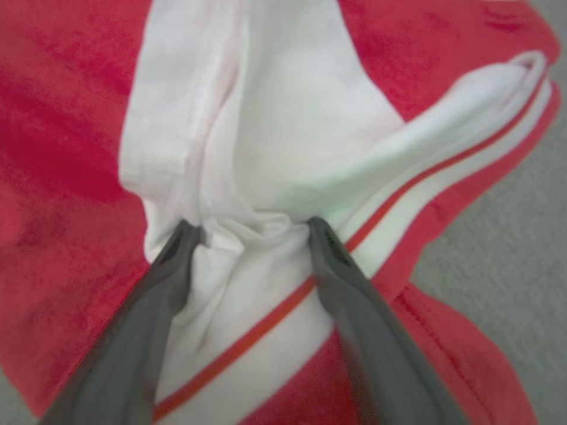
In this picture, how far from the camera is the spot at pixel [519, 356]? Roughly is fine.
Approx. 11 centimeters.
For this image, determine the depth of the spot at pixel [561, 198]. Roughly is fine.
Approx. 11 centimeters.
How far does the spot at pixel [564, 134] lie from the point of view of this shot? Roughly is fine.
Approx. 11 centimeters.
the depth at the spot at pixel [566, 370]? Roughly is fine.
Approx. 12 centimeters.
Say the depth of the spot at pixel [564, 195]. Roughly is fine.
Approx. 11 centimeters.
